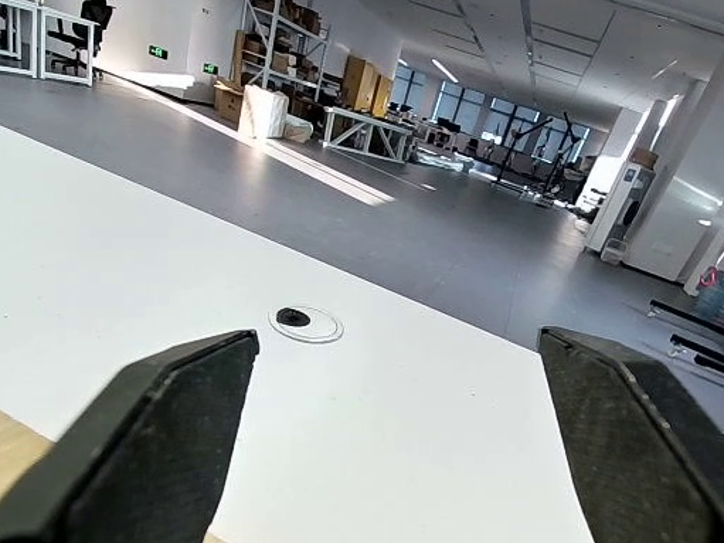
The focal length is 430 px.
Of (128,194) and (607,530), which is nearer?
(607,530)

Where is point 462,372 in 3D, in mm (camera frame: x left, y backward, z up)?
(-82, -338, -82)

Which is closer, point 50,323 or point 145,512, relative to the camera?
point 145,512

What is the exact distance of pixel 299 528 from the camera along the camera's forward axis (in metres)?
0.179

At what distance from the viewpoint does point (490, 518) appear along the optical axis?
20.7 cm

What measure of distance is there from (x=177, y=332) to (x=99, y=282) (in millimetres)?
81

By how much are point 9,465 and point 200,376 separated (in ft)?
0.418

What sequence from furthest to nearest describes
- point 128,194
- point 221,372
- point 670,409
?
point 128,194 > point 221,372 > point 670,409

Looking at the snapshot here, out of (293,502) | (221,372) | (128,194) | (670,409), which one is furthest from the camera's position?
(128,194)

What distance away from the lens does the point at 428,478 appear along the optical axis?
22.2cm

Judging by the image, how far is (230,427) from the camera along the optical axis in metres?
0.087

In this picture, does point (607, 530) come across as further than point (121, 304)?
No

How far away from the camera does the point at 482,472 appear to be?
236 millimetres

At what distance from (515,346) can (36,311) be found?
1.231 feet

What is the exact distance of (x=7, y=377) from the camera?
0.725 feet

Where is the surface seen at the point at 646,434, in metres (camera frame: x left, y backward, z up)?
(-0.040, -0.056, -0.023)

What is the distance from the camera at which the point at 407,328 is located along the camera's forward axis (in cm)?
38.3

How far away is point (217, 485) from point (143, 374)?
0.029m

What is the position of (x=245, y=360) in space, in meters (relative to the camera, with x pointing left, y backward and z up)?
(0.026, -0.096, -0.020)

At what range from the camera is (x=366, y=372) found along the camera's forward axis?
0.304 m

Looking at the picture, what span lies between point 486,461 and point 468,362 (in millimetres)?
117

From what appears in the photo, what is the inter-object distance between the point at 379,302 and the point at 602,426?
355 mm

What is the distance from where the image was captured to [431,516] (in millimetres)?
200
